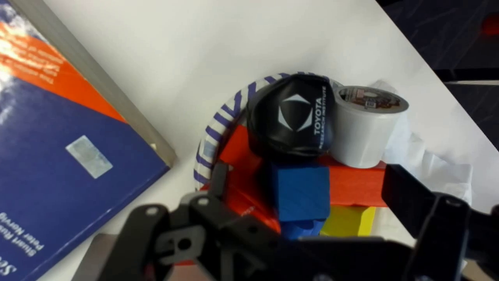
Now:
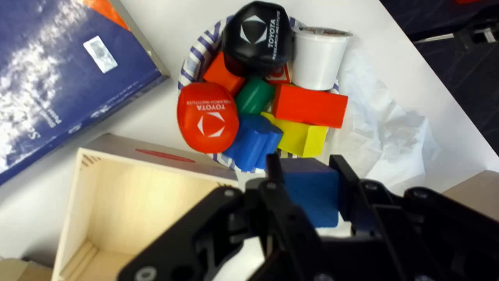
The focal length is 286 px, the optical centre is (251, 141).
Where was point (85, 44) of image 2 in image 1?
[68, 147]
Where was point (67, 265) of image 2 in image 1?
out of view
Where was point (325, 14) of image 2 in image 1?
[352, 63]
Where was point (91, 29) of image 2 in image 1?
[75, 128]
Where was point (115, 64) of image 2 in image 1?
[110, 165]
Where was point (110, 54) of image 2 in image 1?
[102, 154]
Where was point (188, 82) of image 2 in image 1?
[207, 170]
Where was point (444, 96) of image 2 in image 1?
[479, 136]
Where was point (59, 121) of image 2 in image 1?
[40, 246]
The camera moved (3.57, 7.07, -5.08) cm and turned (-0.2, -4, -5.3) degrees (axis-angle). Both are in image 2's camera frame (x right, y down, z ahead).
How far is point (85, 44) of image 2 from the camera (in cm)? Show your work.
Same point in image 1: (68, 147)
Lens distortion: small
With the camera's turn undone = (68, 147) rotated by (0.2, 4, 5.3) degrees = (95, 130)
Parallax in y = 130 - 44 = 86 px
Pixels from centre = 130 - 141 = -11 px
Depth = (focal length × move down - pixels from centre × move ahead) / parallax = (286 × 7.07 - (-11) × (-5.08)) / 86 = (2022.02 - 55.88) / 86 = 1966.14 / 86 = 22.9 cm
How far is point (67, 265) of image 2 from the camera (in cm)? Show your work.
Same point in image 1: out of view, so can't triangulate
Depth ≈ 24.5 cm
